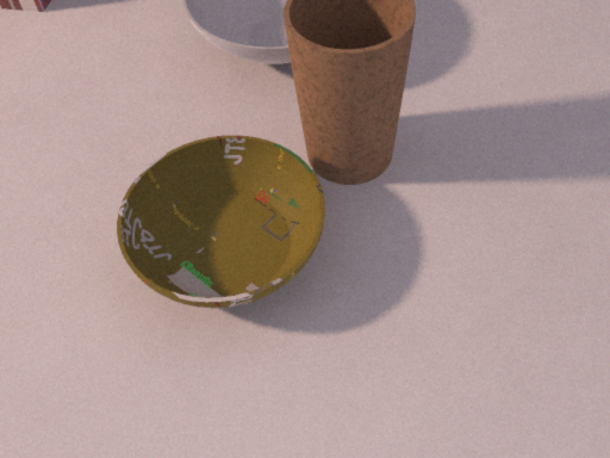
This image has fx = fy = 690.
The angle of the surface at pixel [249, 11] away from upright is 55 degrees.
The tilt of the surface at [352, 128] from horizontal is 86 degrees.
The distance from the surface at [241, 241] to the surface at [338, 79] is 10.6 centimetres.
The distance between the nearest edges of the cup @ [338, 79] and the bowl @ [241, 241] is 1.5 centimetres.
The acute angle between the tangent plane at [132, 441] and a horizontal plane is 0 degrees.
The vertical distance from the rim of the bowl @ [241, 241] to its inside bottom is 2.8 centimetres.
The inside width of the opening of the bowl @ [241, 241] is 10.5 centimetres.
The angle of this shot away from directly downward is 36 degrees.
